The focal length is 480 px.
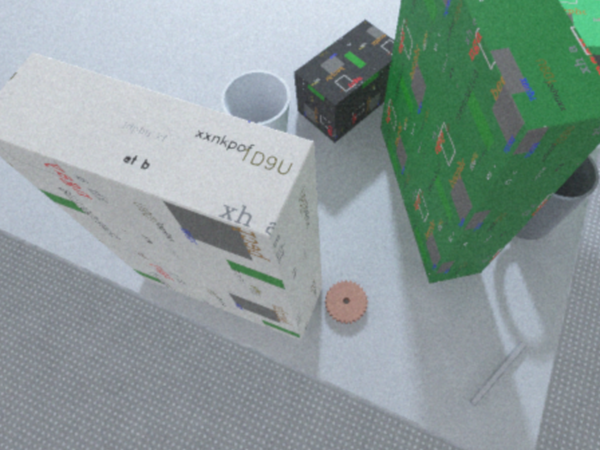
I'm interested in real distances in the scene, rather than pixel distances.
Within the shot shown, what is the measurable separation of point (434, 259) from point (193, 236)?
0.273m

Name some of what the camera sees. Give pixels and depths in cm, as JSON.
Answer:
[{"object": "cup", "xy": [259, 99], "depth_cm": 57.9}, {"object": "box", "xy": [484, 86], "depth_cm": 29.2}]

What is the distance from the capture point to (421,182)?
47.2 centimetres

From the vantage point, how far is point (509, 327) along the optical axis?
49.8 cm

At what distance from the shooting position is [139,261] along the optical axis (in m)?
0.454

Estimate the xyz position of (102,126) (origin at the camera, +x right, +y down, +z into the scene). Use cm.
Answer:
(-11.1, -5.6, 27.3)

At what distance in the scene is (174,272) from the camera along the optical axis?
1.422ft

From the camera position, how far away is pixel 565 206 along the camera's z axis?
0.453m

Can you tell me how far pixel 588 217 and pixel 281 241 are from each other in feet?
4.039

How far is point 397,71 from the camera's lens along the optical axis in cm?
47.5

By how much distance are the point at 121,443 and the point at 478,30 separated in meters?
1.119

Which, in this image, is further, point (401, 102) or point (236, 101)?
point (236, 101)

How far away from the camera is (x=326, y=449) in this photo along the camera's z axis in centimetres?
106.4

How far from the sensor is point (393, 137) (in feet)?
1.793

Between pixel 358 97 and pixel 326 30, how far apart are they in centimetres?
18.1

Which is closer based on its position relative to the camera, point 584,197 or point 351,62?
point 584,197

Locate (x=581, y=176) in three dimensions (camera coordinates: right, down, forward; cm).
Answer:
(28.6, -5.0, 47.4)
